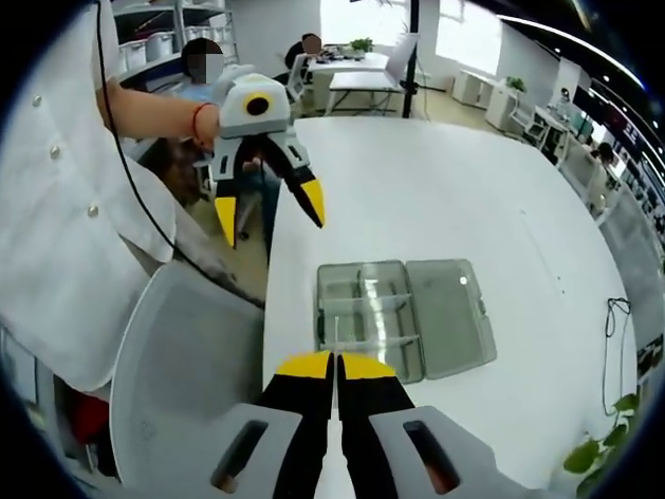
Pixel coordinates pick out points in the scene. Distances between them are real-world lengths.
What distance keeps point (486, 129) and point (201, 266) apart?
3750mm

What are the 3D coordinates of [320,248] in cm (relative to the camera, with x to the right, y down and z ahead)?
(-1.9, -0.1, 35.8)

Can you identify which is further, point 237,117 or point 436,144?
point 436,144

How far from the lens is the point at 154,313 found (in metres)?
0.163

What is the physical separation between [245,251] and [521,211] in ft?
4.230

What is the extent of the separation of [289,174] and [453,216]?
1.088 feet

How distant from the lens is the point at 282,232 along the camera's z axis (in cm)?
38.2

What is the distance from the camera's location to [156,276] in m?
0.173

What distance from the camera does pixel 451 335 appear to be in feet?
0.801

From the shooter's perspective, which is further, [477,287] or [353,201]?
[353,201]

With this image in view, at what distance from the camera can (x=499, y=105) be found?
216.9 cm

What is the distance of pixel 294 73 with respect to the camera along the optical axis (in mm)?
1648

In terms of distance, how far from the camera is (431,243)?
0.358 m

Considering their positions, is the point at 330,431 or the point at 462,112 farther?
the point at 462,112

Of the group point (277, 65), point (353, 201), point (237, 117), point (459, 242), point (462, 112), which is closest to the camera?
point (237, 117)

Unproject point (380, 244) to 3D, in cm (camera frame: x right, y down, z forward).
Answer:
(7.7, -0.8, 36.0)

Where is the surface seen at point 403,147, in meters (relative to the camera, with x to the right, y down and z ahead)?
(0.193, -0.280, 0.547)

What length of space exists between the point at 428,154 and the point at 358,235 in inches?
13.97

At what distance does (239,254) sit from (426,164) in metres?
1.096

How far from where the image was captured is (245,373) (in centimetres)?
24.0

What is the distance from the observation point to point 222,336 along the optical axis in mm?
232

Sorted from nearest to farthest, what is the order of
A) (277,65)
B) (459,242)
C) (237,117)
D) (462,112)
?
(237,117) < (459,242) < (277,65) < (462,112)

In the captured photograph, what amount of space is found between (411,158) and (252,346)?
540 millimetres
